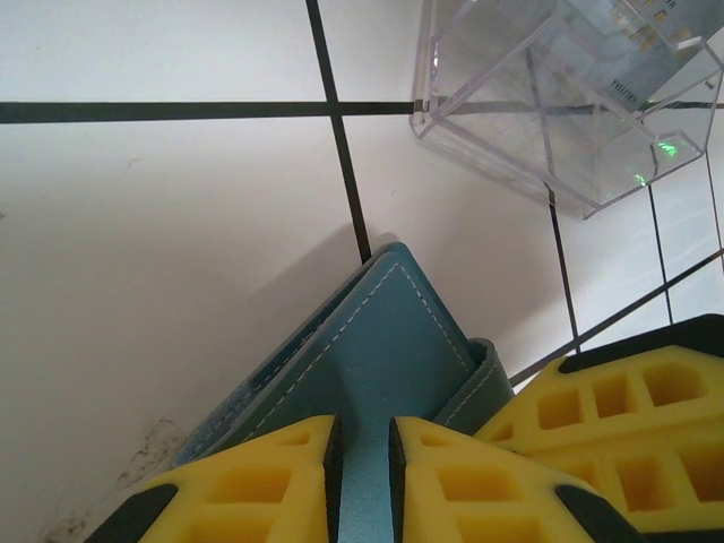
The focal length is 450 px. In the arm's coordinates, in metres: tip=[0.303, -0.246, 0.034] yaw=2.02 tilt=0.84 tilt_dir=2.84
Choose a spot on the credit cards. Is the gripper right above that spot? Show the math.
Credit cards: at (634, 57)
Going straight down, the gripper lands at: (343, 429)
Offset right in the image ~ 0.117 m
Offset up in the image ~ 0.123 m
Image right, in the arm's axes = (cos(yaw), sin(yaw)) = (cos(2.02), sin(2.02)) = (-0.434, 0.901)
Image up, in the arm's axes = (-sin(yaw), cos(yaw)) = (-0.901, -0.434)
Move = offset right * image right + offset up * image up = 0.117 * (-0.434, 0.901) + 0.123 * (-0.901, -0.434) = (-0.162, 0.052) m
Goal = tip + move = (0.303, -0.246) + (-0.162, 0.052) = (0.141, -0.194) m
Length of the move = sqrt((-0.162)**2 + 0.052**2) = 0.170 m
Lined up (within 0.02 m)? 0.170 >= 0.02, so no
